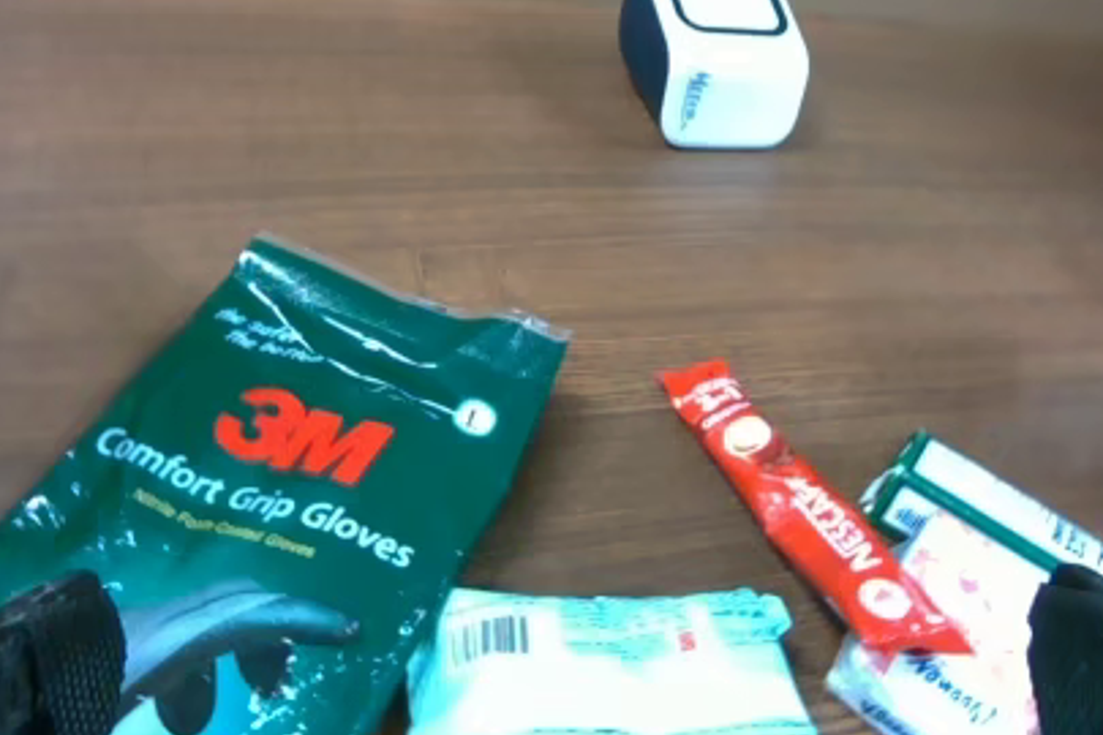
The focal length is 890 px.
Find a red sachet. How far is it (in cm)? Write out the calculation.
Position in the image: (815, 529)
Edges: (776, 546), (835, 494)
Apparent span = √((835 - 776)² + (546 - 494)²) = 79 px
Physical span ≈ 2.8 cm
Distance = focal length · physical span / apparent span = 890 · 2.8 / 79 = 31.5 cm
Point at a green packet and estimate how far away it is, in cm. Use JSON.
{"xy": [270, 496], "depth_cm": 27.4}
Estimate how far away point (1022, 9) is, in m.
0.75
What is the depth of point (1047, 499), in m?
0.36
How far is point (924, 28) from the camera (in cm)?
72.6
